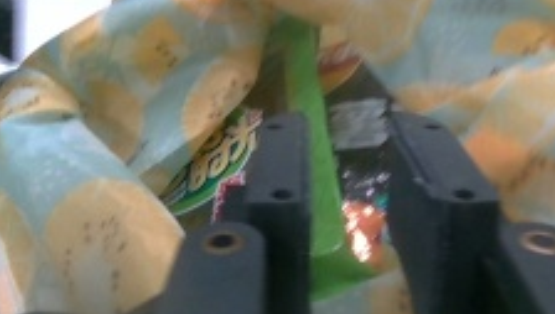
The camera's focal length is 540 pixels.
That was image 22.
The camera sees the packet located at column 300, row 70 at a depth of 189 mm.
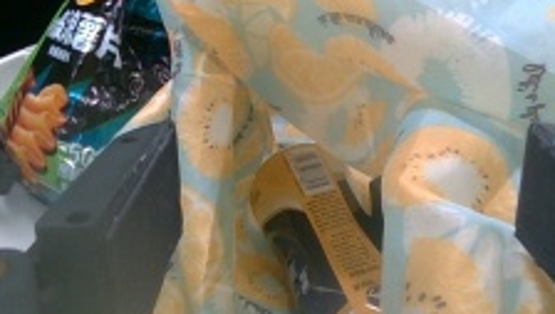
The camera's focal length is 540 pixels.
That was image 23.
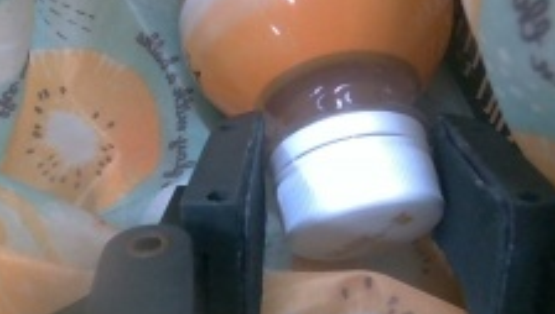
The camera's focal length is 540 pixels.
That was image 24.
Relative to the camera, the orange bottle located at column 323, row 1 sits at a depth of 120 mm.
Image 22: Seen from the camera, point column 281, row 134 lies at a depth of 98 mm.
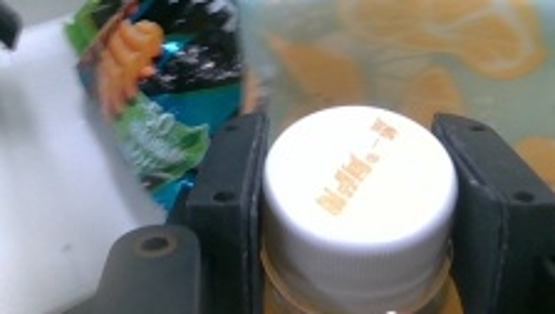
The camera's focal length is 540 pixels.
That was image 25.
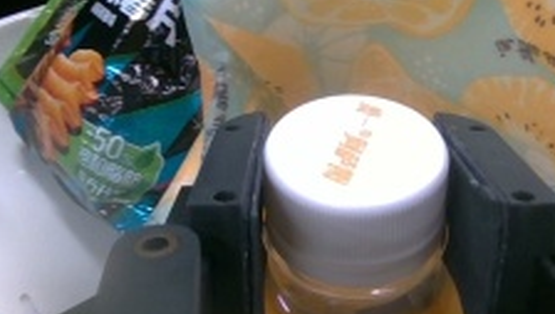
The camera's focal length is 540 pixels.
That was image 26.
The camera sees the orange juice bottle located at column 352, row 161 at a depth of 87 mm.
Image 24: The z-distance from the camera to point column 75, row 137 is 140 mm.
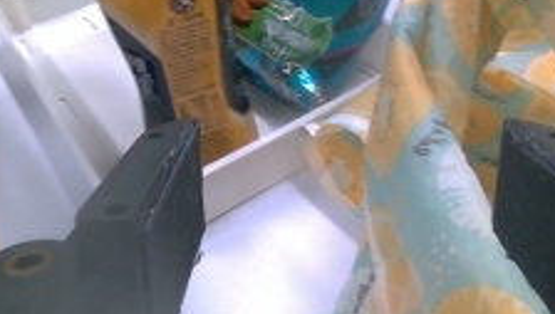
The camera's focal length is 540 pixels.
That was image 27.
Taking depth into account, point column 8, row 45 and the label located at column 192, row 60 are 247 mm apart.
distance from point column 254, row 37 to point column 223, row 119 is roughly 75 mm
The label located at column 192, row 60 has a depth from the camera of 240 mm.
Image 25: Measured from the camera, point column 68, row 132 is 364 mm away.
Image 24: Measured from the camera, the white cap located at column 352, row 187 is 88 mm away.
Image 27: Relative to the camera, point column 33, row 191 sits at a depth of 318 mm.
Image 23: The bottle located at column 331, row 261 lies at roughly 248 mm from the camera.
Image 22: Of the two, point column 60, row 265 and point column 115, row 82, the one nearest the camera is point column 60, row 265.
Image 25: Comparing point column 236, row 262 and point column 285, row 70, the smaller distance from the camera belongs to point column 236, row 262.
